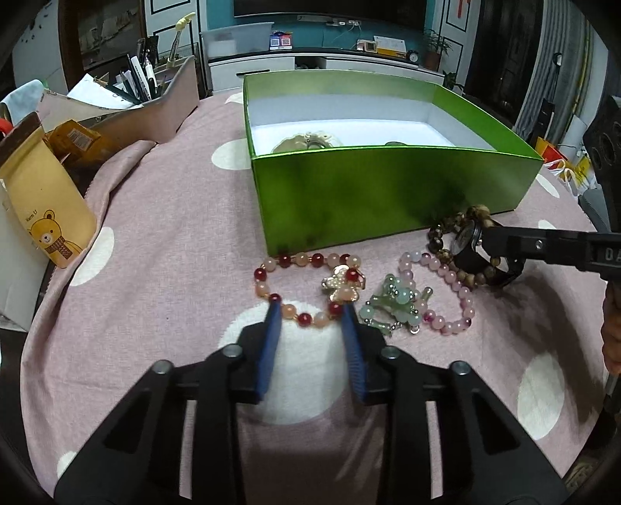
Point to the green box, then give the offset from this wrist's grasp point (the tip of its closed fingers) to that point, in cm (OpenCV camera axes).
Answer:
[388, 194], offset (4.6, -6.4, 0.0)

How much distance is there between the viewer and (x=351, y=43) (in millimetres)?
1491

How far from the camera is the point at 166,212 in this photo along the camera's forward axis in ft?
0.577

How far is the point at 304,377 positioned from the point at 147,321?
0.331 ft

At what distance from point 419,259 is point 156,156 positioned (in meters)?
0.303

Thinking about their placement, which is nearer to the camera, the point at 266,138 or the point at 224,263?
the point at 224,263

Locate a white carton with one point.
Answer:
[16, 280]

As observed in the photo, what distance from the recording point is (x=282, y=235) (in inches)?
5.38

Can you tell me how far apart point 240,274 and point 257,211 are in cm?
5.5

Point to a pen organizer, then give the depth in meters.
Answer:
(155, 101), 0.212 meters

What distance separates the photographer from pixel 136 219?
17.0 centimetres

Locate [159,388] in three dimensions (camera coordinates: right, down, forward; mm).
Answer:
(-48, 45, 54)

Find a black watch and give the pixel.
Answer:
(466, 237)

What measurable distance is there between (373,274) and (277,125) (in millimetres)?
224

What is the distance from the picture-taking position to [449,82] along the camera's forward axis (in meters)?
1.803

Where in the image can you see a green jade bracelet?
(392, 307)

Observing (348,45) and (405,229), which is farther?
(348,45)

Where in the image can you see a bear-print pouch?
(47,218)

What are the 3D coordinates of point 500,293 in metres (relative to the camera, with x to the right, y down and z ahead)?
(0.146, 0.036, 0.137)

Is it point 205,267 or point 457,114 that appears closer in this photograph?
point 205,267

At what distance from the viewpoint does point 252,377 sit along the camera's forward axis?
6.9 centimetres

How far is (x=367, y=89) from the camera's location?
0.257m

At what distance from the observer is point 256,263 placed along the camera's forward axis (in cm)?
14.9
